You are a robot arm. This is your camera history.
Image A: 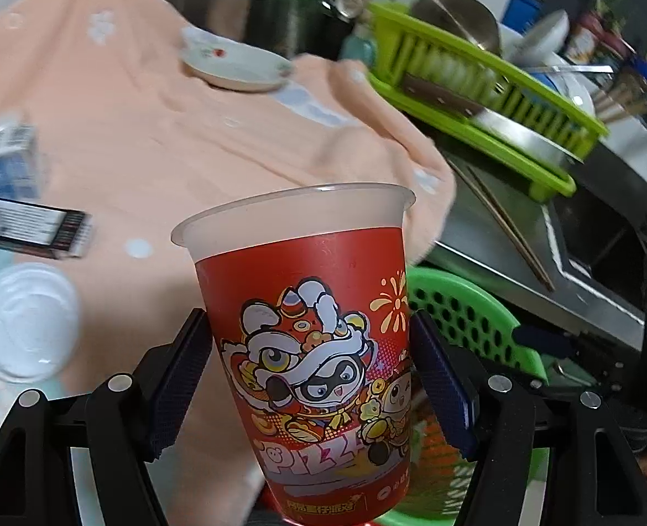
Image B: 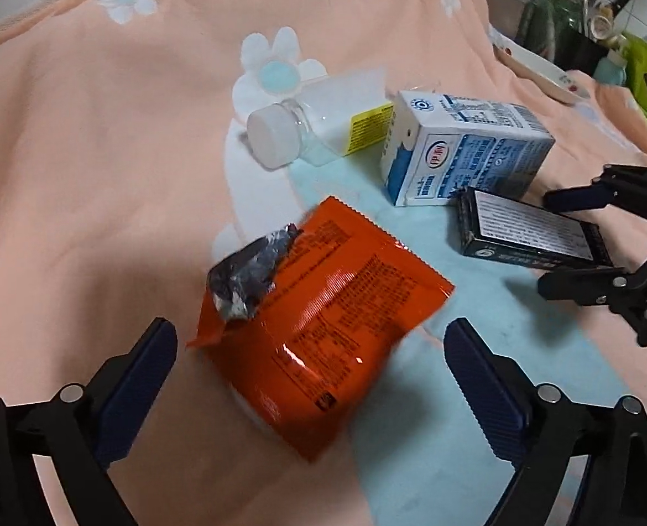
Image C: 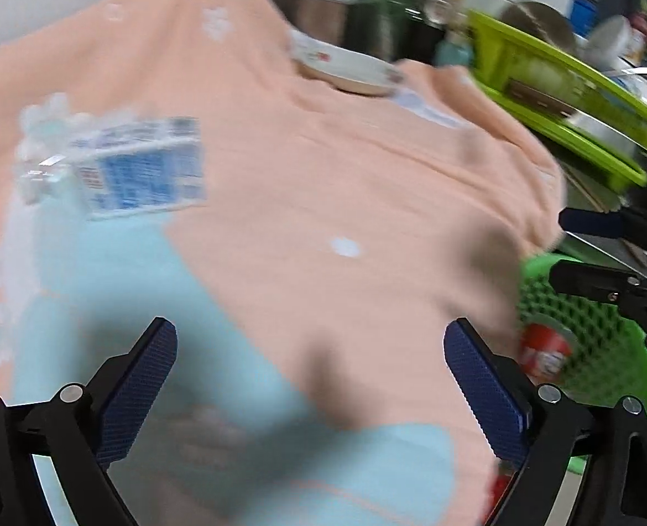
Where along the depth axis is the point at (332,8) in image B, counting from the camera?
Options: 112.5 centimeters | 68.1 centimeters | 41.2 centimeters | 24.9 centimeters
24.9 centimeters
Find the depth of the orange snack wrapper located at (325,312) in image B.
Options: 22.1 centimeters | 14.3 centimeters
14.3 centimeters
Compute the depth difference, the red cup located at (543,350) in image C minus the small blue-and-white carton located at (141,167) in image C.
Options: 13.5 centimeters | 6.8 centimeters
13.5 centimeters
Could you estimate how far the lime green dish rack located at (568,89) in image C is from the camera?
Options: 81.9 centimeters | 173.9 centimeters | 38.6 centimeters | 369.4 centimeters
38.6 centimeters
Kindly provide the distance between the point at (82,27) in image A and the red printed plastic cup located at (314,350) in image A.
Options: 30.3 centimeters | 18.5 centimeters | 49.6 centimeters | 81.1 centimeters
49.6 centimeters
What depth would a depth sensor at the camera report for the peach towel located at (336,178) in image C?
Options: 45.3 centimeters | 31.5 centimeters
31.5 centimeters
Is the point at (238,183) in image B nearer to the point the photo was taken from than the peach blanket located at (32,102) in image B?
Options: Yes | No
No
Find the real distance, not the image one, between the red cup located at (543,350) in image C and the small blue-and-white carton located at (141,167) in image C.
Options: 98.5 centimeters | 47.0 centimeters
47.0 centimeters
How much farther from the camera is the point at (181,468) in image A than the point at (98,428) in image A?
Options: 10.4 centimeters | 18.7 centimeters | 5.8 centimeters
10.4 centimeters
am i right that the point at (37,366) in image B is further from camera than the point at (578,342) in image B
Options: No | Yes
No
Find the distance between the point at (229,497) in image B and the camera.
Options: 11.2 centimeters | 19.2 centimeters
11.2 centimeters
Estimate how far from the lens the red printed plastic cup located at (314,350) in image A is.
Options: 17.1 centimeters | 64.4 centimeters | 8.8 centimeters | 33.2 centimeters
8.8 centimeters
